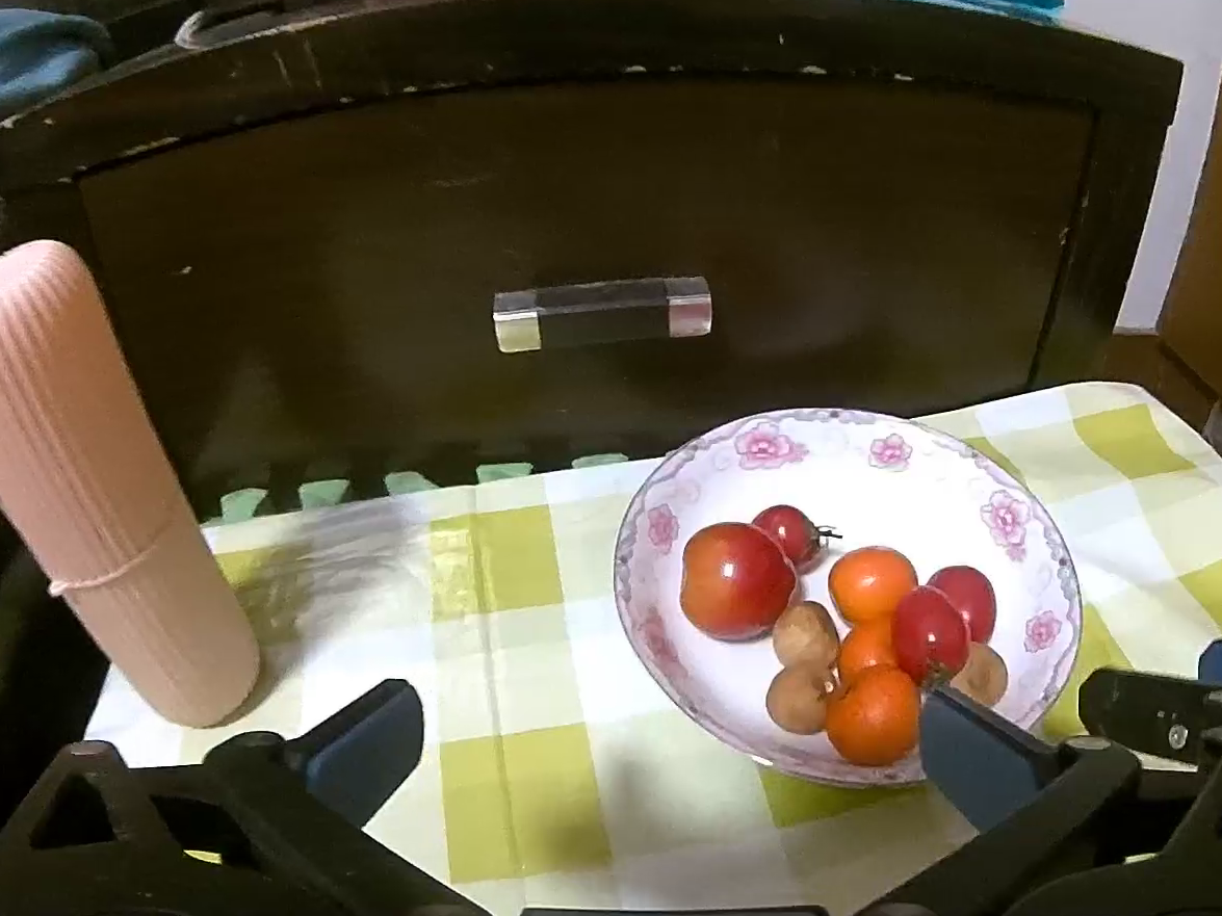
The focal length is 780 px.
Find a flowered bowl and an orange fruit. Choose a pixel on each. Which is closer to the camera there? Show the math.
Flowered bowl: at (1041, 540), depth: about 30.2 cm
Orange fruit: at (875, 711), depth: about 23.7 cm
Comparison: 23.7 < 30.2
Closer: orange fruit
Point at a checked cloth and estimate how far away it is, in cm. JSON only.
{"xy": [492, 561], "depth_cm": 33.3}
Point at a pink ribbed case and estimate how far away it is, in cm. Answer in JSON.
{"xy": [86, 477], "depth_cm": 18.0}
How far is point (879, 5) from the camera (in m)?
0.249
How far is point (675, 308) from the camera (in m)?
0.316
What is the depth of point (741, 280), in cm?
33.0
